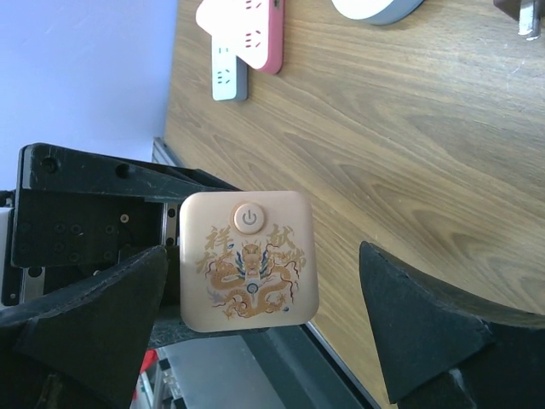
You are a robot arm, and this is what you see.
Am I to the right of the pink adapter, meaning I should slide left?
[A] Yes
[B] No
A
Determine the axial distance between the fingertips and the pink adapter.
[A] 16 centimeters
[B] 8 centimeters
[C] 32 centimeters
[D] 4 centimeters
C
